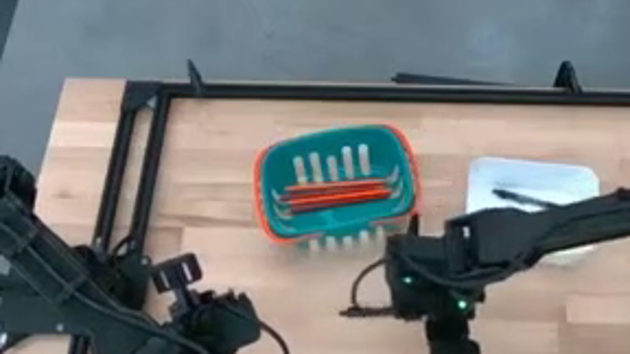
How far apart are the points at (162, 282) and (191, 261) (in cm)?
4.1
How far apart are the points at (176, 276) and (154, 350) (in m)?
0.170
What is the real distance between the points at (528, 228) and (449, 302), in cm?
17.3
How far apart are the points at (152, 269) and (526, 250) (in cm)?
41.9
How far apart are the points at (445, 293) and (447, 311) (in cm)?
3.6
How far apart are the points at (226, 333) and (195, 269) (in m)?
0.084
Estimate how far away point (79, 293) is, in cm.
63.0
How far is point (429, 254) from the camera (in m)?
0.807
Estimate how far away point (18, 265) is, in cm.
62.3
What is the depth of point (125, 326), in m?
0.628
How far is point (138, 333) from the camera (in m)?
0.628
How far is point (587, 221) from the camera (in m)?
0.726
